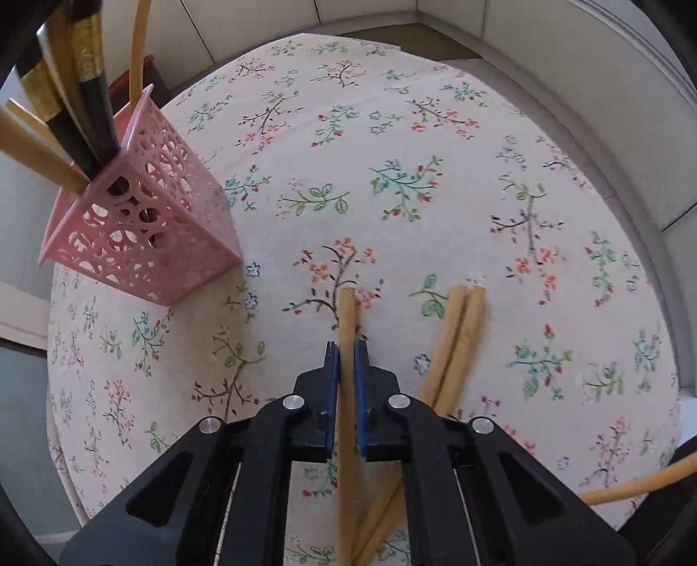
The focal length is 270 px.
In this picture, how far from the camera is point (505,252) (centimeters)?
13.1 centimeters
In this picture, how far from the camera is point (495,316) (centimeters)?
12.3 centimeters
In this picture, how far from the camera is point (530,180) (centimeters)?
14.1 centimeters
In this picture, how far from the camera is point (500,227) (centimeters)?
13.6 centimeters
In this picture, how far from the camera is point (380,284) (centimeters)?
13.7 centimeters
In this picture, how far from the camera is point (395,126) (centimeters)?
16.8 centimeters
